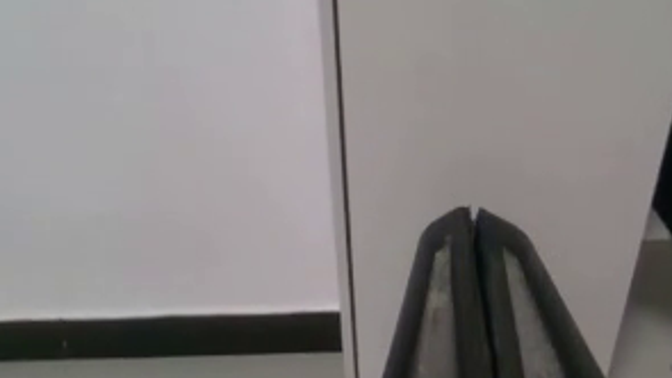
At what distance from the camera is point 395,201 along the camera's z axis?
0.610 m

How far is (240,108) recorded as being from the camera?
35.35 inches

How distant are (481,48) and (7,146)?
0.630 meters

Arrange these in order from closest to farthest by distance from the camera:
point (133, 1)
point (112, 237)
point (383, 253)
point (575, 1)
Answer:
point (575, 1)
point (383, 253)
point (133, 1)
point (112, 237)

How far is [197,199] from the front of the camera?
0.968 m

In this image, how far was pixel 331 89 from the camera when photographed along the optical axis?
550 millimetres

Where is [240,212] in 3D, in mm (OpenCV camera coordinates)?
(-120, 33, 978)

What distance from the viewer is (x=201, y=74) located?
2.875 ft

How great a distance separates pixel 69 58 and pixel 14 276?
1.124ft

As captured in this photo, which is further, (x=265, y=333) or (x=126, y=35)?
(x=265, y=333)

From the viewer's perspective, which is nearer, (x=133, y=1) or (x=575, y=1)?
(x=575, y=1)

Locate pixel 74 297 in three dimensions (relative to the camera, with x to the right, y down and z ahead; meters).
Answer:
(-0.359, 0.152, 1.059)

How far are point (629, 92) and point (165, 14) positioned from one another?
50.3 cm

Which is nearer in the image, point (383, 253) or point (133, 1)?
point (383, 253)

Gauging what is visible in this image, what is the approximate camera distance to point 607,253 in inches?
25.76

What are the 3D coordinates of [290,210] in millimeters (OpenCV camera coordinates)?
(-56, 29, 975)

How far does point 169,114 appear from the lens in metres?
0.904

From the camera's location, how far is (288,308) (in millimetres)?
1045

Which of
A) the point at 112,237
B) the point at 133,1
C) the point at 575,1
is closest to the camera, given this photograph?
the point at 575,1

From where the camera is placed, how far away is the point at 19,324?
3.502 ft

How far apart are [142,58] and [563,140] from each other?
495 mm

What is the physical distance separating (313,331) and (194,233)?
214mm

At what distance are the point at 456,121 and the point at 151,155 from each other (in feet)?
1.572
